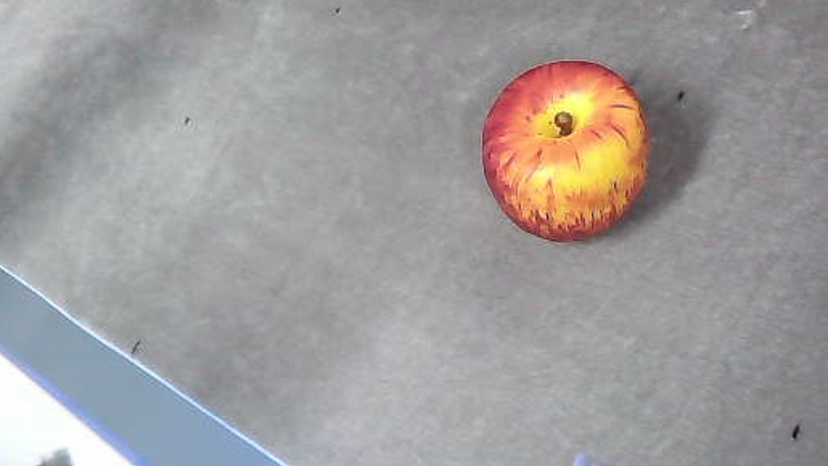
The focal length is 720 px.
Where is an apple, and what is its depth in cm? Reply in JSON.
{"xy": [568, 151], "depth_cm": 29.7}
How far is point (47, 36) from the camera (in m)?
0.58
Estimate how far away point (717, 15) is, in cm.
35.3
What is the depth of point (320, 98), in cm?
44.4
